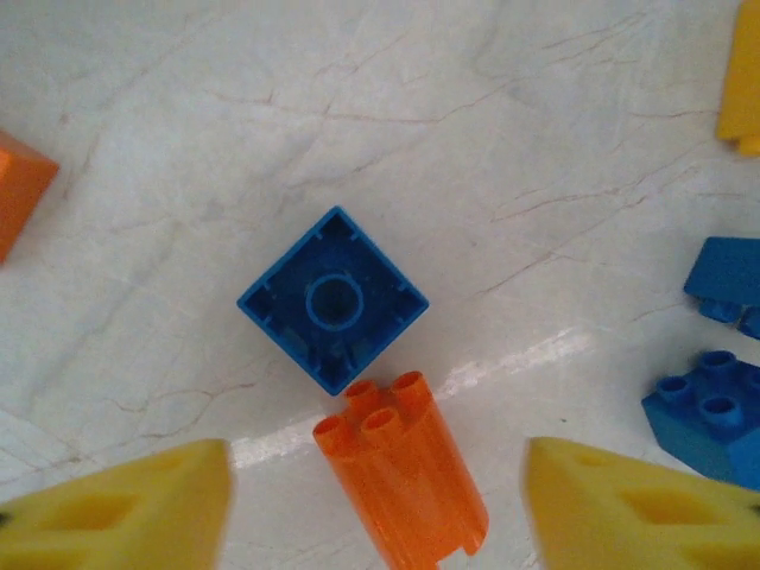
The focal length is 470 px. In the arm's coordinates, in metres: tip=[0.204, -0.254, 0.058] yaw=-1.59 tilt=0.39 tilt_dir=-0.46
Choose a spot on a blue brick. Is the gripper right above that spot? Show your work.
Blue brick: at (334, 302)
Going straight down, the gripper lands at: (356, 409)
Error right in the picture ≈ -0.006 m
Error up in the picture ≈ 0.029 m
Picture right, in the arm's axes = (cos(yaw), sin(yaw)) = (cos(-1.59), sin(-1.59)) = (-0.019, -1.000)
Picture up, in the arm's axes = (-sin(yaw), cos(yaw)) = (1.000, -0.019)
Move = error right × picture right + error up × picture up = -0.006 × (-0.019, -1.000) + 0.029 × (1.000, -0.019) = (0.029, 0.005) m
Target = tip + move = (0.204, -0.254) + (0.029, 0.005) = (0.233, -0.249) m
Length of the move = √(0.029² + 0.005²) = 0.029 m
Lined up (within 0.02 m)? 0.029 ≥ 0.02, so no
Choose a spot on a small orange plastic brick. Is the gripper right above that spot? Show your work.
Small orange plastic brick: at (392, 451)
Going straight down, the gripper lands at: (356, 409)
Error right in the picture ≈ 0.007 m
Error up in the picture ≈ -0.007 m
Picture right, in the arm's axes = (cos(yaw), sin(yaw)) = (cos(-1.59), sin(-1.59)) = (-0.019, -1.000)
Picture up, in the arm's axes = (-sin(yaw), cos(yaw)) = (1.000, -0.019)
Move = error right × picture right + error up × picture up = 0.007 × (-0.019, -1.000) + (-0.007) × (1.000, -0.019) = (-0.007, -0.007) m
Target = tip + move = (0.204, -0.254) + (-0.007, -0.007) = (0.197, -0.261) m
Length of the move = √((-0.007)² + (-0.007)²) = 0.010 m
Lined up (within 0.02 m)? 0.010 < 0.02, so yes
